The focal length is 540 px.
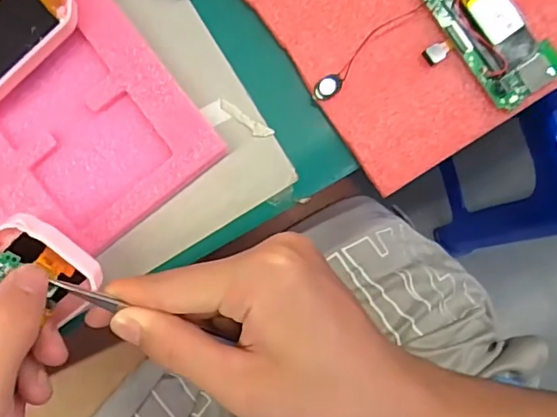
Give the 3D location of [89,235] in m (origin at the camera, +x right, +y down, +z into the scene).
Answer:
(-0.097, 0.014, 0.273)

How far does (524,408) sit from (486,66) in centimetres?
17.2

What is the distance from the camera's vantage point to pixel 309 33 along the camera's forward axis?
0.275 meters

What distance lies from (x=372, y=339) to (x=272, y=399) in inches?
1.89

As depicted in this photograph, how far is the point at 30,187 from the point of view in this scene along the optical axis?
0.899ft

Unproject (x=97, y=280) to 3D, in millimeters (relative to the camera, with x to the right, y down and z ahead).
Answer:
(-81, 32, 237)

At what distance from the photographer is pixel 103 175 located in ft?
0.921

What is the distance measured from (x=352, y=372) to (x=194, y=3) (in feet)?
0.667

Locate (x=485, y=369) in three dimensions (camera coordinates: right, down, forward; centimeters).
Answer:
(15.1, 11.8, 39.9)

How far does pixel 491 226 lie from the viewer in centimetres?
76.8

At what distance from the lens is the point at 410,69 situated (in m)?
0.271

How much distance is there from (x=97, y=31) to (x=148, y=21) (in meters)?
0.027

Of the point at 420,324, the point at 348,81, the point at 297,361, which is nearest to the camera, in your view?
the point at 297,361

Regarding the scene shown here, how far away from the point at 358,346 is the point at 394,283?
0.680ft

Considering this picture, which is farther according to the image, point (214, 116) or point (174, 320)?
point (214, 116)

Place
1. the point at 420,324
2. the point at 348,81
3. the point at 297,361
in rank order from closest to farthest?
the point at 297,361 < the point at 348,81 < the point at 420,324

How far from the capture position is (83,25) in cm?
27.4

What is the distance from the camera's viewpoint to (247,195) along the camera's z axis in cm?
28.1

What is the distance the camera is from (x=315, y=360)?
211 mm

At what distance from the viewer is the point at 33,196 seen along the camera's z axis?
10.74 inches

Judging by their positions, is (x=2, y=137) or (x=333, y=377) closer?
(x=333, y=377)

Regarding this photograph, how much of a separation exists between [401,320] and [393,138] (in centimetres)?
18.0

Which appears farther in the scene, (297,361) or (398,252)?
(398,252)
